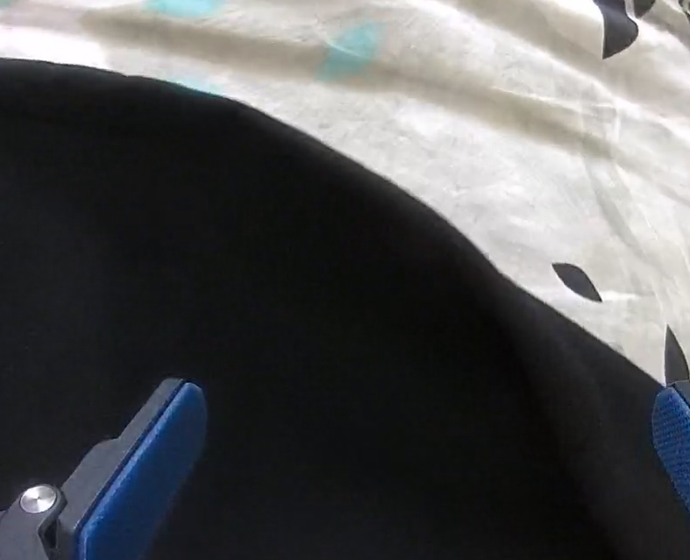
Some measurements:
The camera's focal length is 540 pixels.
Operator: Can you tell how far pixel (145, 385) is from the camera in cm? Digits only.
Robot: 13.5
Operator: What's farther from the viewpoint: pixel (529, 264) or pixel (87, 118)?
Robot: pixel (529, 264)
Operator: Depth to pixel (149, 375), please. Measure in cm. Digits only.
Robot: 13.6
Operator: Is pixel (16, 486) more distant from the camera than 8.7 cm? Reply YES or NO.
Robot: YES
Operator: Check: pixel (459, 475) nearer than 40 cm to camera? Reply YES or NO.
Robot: YES
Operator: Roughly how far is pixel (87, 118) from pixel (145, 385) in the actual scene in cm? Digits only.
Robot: 7.4
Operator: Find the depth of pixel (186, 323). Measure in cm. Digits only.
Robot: 14.0
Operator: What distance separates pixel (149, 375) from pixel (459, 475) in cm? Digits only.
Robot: 9.5
